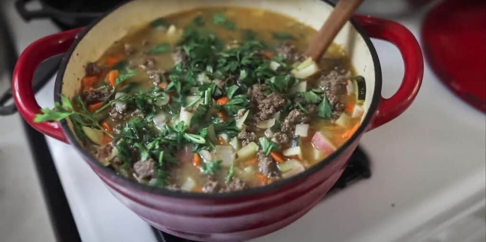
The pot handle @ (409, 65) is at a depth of 620 millimetres.
